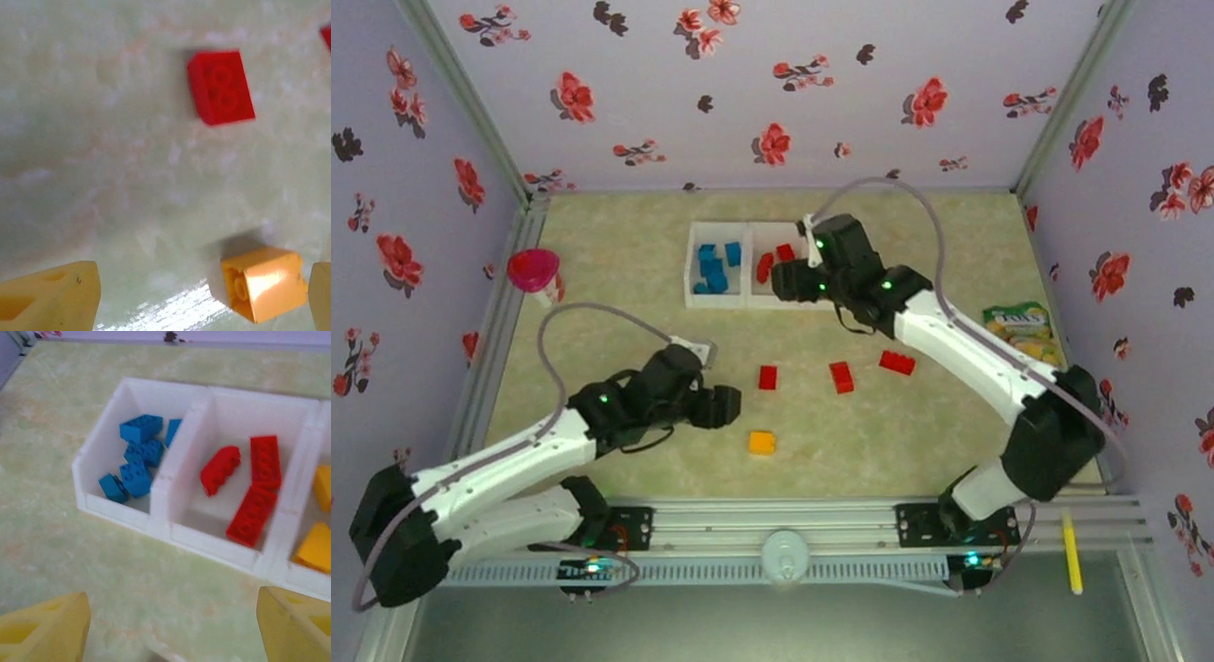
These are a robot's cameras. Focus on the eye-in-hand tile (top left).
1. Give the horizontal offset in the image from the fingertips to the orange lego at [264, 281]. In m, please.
right 0.035 m
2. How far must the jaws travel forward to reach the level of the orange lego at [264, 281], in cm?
approx. 5.9 cm
